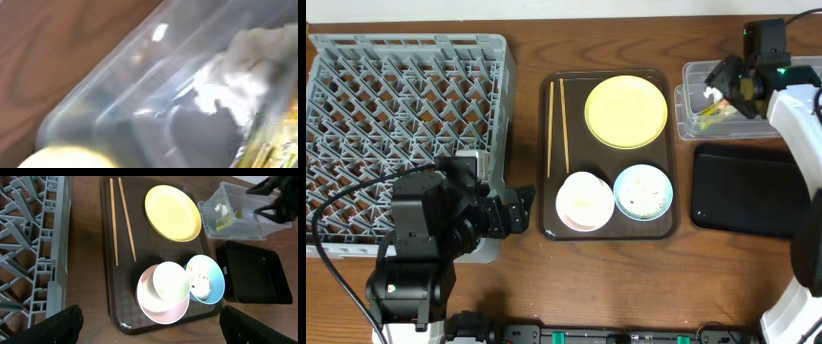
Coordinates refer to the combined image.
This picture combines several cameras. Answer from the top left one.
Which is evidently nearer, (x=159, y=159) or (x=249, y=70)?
(x=249, y=70)

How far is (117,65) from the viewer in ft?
0.83

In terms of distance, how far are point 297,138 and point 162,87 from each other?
0.11 m

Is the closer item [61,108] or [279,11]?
[279,11]

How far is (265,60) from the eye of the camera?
0.16m

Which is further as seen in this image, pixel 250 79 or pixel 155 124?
pixel 155 124

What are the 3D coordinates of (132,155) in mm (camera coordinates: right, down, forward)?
(-13, 58, 233)

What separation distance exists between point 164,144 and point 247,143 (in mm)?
75

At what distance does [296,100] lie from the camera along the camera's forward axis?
0.15 meters

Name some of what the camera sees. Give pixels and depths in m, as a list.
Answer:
- green-yellow wrapper (287,149): 0.160 m
- white tissue (248,75): 0.163 m

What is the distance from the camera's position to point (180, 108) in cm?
21.9

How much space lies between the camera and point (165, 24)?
0.23m

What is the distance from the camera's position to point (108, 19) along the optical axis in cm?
26.1

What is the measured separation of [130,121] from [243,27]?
116 mm

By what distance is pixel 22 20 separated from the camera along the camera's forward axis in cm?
31.7

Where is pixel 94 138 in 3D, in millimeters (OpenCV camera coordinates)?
(-45, 47, 250)

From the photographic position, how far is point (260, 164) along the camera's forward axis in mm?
165

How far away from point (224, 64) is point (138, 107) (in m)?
0.09
